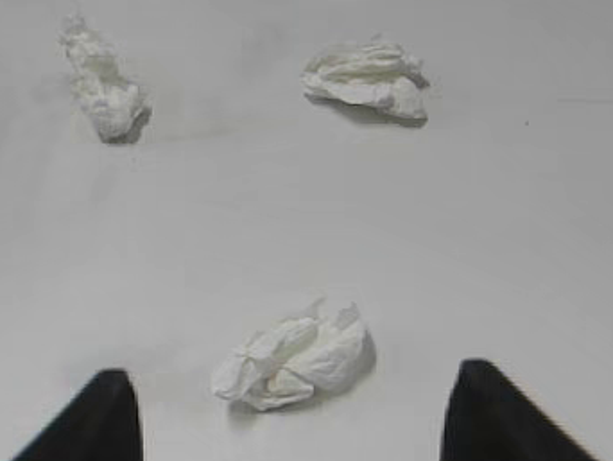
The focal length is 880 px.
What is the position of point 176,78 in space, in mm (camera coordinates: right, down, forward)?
(-75, -87, 508)

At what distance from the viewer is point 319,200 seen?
443 millimetres

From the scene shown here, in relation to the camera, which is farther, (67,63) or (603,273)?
(67,63)

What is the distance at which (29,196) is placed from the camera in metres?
0.457

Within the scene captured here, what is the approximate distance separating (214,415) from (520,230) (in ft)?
0.559

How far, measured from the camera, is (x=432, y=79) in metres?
0.494

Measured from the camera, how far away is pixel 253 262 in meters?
0.421

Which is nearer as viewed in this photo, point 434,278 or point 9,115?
point 434,278

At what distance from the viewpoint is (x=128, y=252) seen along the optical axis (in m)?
0.430

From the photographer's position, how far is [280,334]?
0.360 m

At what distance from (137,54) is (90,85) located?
4.5cm

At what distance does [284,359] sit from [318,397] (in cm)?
2.5

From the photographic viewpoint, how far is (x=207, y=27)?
53.4cm

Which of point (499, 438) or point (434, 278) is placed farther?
point (434, 278)

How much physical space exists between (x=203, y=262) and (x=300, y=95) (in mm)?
123

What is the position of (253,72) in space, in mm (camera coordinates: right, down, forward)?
(-30, -90, 507)

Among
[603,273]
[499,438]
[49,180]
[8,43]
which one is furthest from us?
[8,43]

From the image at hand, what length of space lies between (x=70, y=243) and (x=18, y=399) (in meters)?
0.086

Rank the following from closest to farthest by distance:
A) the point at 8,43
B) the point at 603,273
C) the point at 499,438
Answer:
the point at 499,438
the point at 603,273
the point at 8,43

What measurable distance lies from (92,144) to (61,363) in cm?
13.6

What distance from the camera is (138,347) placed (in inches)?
15.55

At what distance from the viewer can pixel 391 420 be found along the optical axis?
0.365 metres

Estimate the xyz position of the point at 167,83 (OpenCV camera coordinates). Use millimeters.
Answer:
(-79, -84, 505)
